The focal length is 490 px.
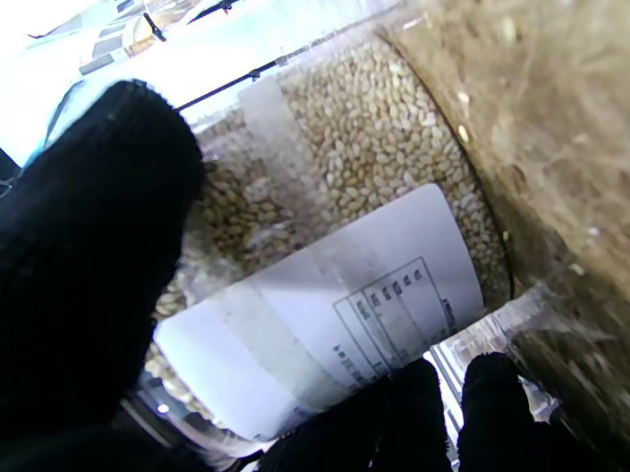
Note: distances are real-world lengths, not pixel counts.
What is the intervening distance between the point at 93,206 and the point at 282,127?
39 millimetres

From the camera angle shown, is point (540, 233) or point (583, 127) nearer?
point (583, 127)

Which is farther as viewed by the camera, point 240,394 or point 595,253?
point 240,394

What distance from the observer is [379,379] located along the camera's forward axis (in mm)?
111

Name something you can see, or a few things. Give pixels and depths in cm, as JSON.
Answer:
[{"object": "white printed label", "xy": [351, 303], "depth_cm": 9.3}, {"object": "grain jar", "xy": [343, 206], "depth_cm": 9.1}]

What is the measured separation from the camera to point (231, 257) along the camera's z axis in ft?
0.299

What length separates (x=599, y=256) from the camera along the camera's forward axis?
63 millimetres

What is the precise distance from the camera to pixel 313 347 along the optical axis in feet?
0.314

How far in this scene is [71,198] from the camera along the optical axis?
0.221 ft

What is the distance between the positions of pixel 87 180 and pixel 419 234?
0.055 m

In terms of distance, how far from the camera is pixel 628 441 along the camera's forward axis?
0.286 feet

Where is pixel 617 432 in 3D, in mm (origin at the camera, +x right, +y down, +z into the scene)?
(61, 40, 91)

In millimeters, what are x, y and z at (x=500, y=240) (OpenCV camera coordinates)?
(39, 1, 97)

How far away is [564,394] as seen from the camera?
0.372ft

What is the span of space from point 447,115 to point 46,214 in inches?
2.72

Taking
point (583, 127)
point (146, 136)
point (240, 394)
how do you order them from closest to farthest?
point (583, 127) → point (146, 136) → point (240, 394)

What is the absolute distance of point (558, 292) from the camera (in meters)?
0.085

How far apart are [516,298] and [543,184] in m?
0.051
